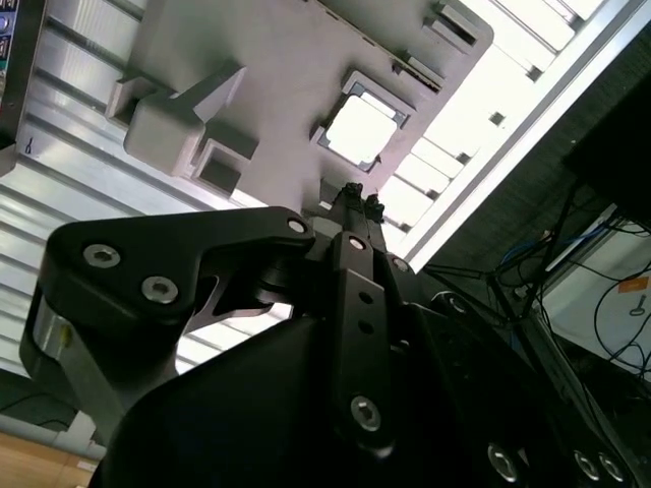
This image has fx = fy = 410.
Which is more close to camera, pixel [406, 264] or pixel [351, 389]?
pixel [351, 389]

Distance from pixel [137, 371] to pixel [610, 256] in millimetres? No need to be exact.
roughly 1467 mm

How far is pixel [610, 256] from me, looking through this camera in millimetres? No need to be exact.
roughly 1220 mm

Distance from camera to pixel [347, 402]: does it exceed 100 mm? True or false?
false

Estimate depth: pixel [53, 325]. I need it in millimetres. No need to be exact.
roughly 74 mm

Find the depth of pixel [137, 371]. I need it in millimetres. No need to be exact.
roughly 69 mm

Distance from camera to pixel [297, 323]: does it exceed 170 mm? True or false?
false

